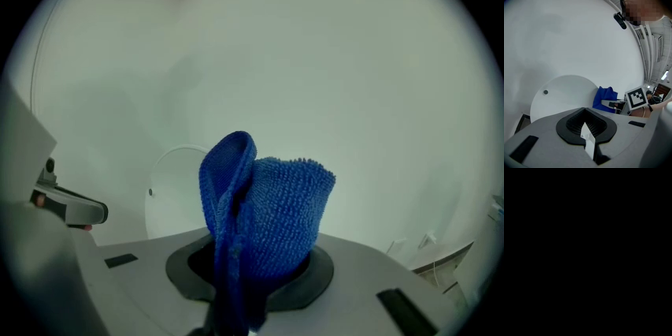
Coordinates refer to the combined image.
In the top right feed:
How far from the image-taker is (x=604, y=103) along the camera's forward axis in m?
0.22

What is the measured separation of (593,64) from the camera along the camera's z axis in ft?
1.67

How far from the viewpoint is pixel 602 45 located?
51.8cm

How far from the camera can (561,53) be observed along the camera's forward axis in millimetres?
368

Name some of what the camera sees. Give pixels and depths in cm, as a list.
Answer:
- cloth [605, 98]: 22.7 cm

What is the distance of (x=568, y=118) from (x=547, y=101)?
16.4 cm

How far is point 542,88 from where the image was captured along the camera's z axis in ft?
0.45

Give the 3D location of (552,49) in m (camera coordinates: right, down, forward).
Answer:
(-0.307, -0.312, 0.318)

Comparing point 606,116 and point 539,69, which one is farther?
point 539,69

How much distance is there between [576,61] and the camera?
438mm

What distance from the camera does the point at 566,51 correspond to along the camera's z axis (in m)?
0.38

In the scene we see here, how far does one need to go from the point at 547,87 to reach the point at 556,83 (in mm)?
39

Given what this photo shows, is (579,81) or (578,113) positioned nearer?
(578,113)

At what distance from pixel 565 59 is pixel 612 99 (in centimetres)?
47.0

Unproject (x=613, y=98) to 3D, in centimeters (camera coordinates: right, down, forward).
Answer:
(12.4, 6.9, 21.8)

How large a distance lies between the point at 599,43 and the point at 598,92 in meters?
0.59

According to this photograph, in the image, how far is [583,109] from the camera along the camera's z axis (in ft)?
0.32

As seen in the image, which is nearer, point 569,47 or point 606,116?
point 606,116
